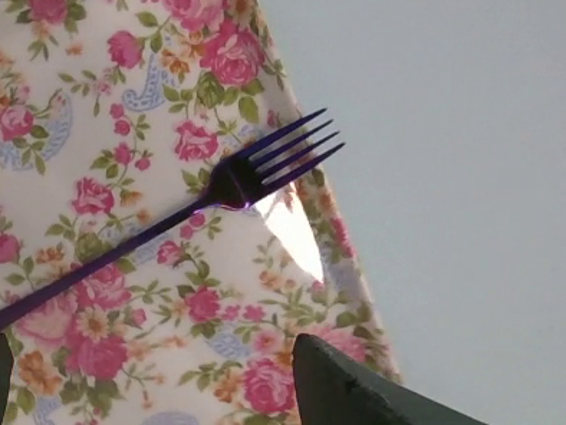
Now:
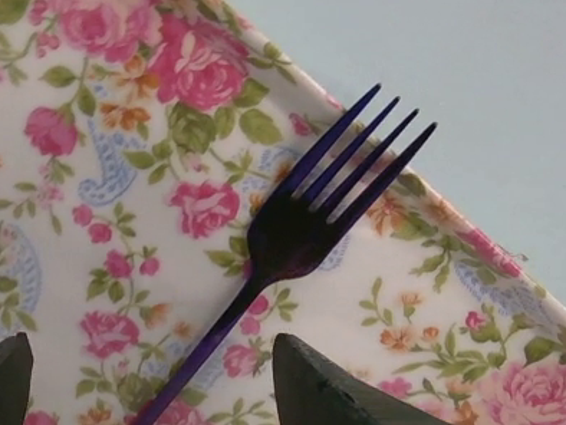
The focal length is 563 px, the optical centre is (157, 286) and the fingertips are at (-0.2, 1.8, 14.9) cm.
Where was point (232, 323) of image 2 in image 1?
[175, 224]
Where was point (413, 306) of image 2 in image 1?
[287, 261]
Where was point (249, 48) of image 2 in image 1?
[266, 57]
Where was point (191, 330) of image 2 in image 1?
[148, 218]
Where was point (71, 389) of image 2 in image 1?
[44, 227]
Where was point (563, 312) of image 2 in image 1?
[366, 290]
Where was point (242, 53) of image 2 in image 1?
[260, 60]
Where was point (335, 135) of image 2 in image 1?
[288, 130]
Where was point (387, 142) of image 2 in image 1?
[314, 146]
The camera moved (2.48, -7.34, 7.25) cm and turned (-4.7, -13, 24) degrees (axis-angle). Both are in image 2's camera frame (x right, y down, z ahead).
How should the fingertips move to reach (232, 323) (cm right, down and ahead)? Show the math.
Match in image 1: (175, 224)
Lens distortion: small
Corrected for the turn = (175, 224) rotated by (4.7, 13, -24) degrees = (265, 146)
Disparity in y = 146 - 323 = -177 px
Pixels from centre = 146 - 286 = -140 px
Depth = (focal length × move down - pixels from centre × move ahead) / disparity = (563 × (-7.34) - (-140) × 7.25) / (-177) = (-4132.42 - (-1015)) / (-177) = -3117.42 / (-177) = 17.6 cm
Right of the camera = (x - centre x) × depth / focal length = (232 - 157) × 17.6 / 563 = 2.3 cm
Down from the camera = (y - centre y) × depth / focal length = (323 - 286) × 17.6 / 563 = 1.2 cm
Offset = (right, down, depth) - fingertips = (2.3, 1.2, 17.6) - (-0.2, 1.8, 14.9) = (2.5, -0.6, 2.7) cm
Would closing now pinch that exact spot? no
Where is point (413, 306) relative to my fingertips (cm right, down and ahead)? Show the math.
Match in image 1: (287, 261)
Lens distortion: small
Corrected for the turn = (287, 261) rotated by (4.7, 13, -24) degrees = (396, 128)
Disparity in y = 128 - 306 = -178 px
Pixels from centre = 128 - 286 = -158 px
Depth = (focal length × move down - pixels from centre × move ahead) / disparity = (563 × (-7.34) - (-158) × 7.25) / (-178) = (-4132.42 - (-1145.5)) / (-178) = -2986.92 / (-178) = 16.8 cm
Right of the camera = (x - centre x) × depth / focal length = (413 - 157) × 16.8 / 563 = 7.6 cm
Down from the camera = (y - centre y) × depth / focal length = (306 - 286) × 16.8 / 563 = 0.6 cm
Offset = (right, down, depth) - fingertips = (7.6, 0.6, 16.8) - (-0.2, 1.8, 14.9) = (7.8, -1.2, 1.9) cm
Would closing now pinch that exact spot? no
